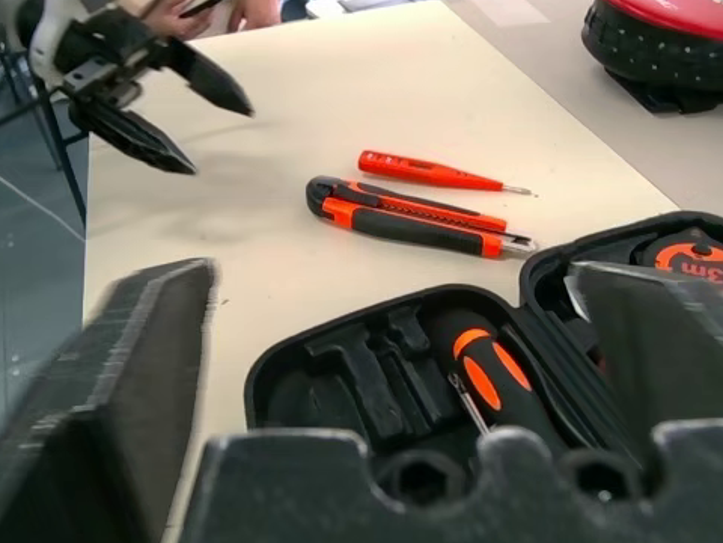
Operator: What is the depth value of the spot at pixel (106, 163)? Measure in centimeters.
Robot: 46.6
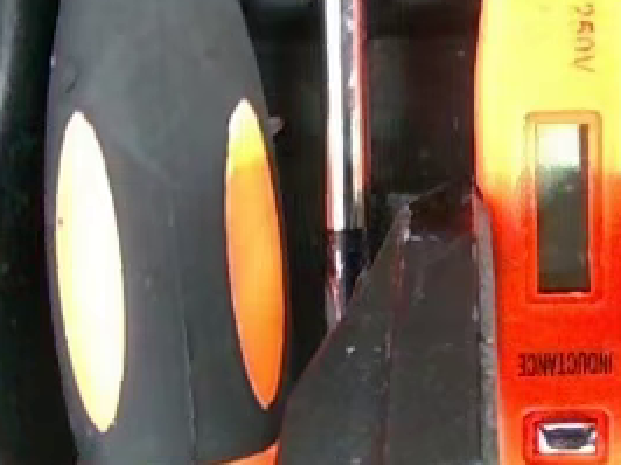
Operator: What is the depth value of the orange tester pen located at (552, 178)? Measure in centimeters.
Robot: 8.7
